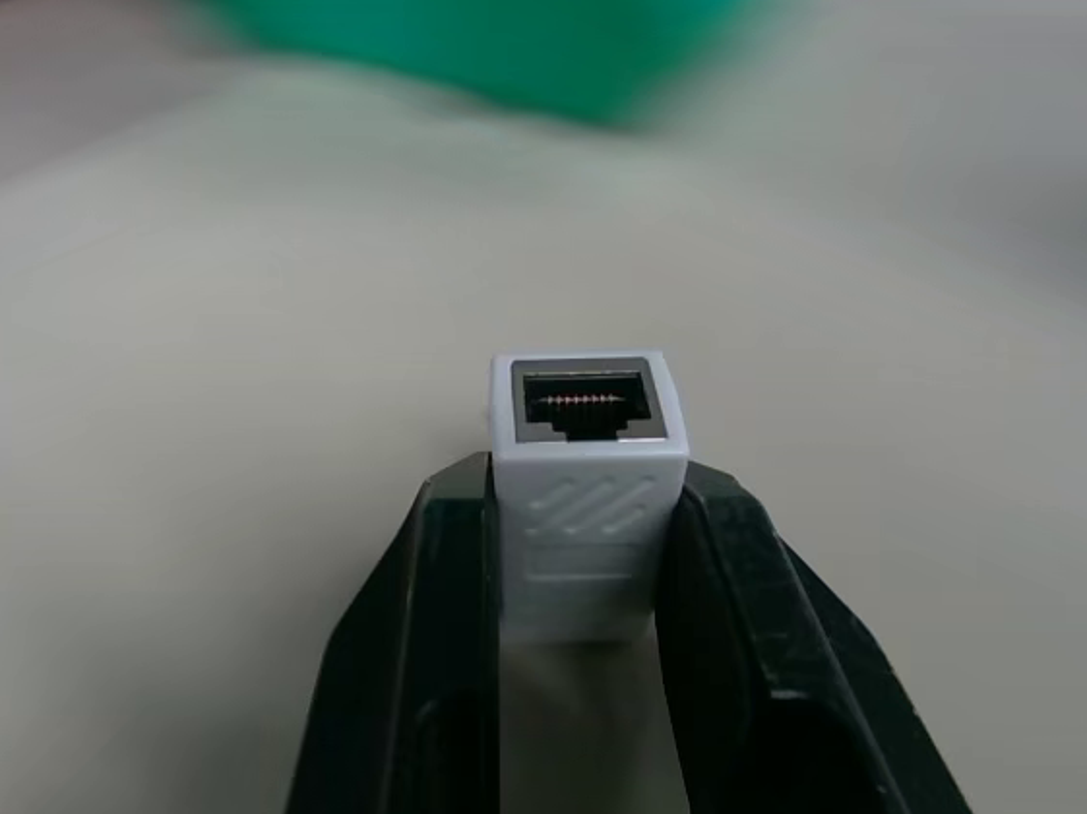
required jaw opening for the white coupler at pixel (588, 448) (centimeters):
1.9
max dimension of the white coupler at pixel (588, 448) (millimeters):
35
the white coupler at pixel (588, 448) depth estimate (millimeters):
78
